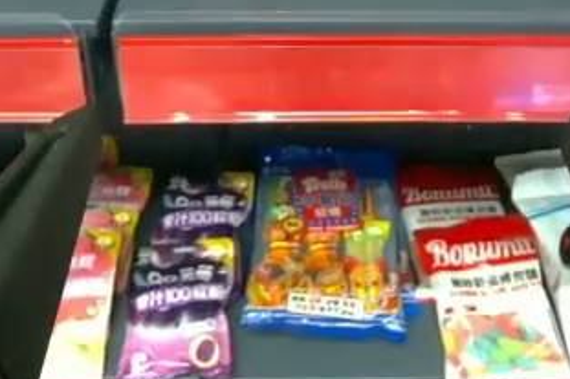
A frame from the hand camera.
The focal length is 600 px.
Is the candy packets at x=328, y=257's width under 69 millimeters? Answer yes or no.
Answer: No.
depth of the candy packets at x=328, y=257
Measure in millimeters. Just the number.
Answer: 622
